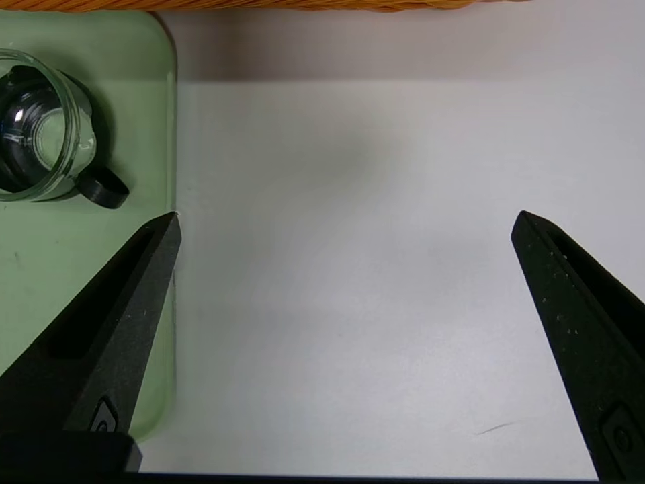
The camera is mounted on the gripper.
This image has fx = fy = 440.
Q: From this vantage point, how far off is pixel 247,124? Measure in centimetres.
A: 27.0cm
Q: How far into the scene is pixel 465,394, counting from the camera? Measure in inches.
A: 10.4in
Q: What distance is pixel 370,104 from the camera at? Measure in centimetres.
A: 26.8cm
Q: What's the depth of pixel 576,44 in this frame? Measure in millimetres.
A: 264mm
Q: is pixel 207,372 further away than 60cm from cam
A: no
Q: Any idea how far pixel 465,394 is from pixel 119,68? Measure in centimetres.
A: 29.3cm
